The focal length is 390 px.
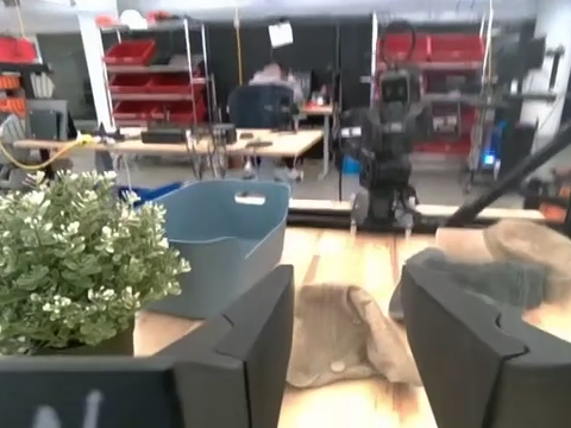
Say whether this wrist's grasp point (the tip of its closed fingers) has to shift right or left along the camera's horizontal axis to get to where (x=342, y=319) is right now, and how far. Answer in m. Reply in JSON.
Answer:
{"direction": "right", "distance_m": 0.044}

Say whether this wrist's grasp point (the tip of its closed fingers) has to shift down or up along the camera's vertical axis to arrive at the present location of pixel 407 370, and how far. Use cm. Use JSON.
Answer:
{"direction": "down", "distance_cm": 12.9}

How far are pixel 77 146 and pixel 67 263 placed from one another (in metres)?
2.736

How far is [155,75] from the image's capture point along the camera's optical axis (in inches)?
162.76

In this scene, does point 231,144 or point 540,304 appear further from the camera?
point 231,144

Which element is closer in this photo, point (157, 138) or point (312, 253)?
point (312, 253)

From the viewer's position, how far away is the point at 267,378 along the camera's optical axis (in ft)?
0.240

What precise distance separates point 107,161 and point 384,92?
8.966 ft

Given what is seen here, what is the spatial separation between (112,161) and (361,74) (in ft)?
8.211

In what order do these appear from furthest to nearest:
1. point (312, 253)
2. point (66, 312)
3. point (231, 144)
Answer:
point (231, 144) > point (312, 253) > point (66, 312)

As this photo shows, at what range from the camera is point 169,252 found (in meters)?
0.374

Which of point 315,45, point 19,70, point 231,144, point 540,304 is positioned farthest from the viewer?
point 315,45

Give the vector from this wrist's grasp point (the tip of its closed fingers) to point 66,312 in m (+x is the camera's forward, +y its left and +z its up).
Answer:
(0.196, 0.185, -0.055)

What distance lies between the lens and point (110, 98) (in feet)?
13.872

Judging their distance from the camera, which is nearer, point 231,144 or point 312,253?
point 312,253

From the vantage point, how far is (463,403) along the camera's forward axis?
0.226 feet

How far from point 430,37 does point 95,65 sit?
3473 mm

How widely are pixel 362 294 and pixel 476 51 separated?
4.002 m

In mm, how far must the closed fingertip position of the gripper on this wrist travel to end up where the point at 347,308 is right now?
327

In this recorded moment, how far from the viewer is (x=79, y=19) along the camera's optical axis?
4.157m

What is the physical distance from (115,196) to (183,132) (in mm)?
2321

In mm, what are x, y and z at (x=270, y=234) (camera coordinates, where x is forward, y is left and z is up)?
(584, 21, -32)

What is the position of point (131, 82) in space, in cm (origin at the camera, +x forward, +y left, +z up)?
(419.7, 161.6, 138.7)

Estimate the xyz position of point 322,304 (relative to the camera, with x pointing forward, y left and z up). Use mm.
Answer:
(422, -42, -100)

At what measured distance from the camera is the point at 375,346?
0.374 meters

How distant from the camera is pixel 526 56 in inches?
133.08

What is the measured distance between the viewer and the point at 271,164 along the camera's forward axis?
2.634m
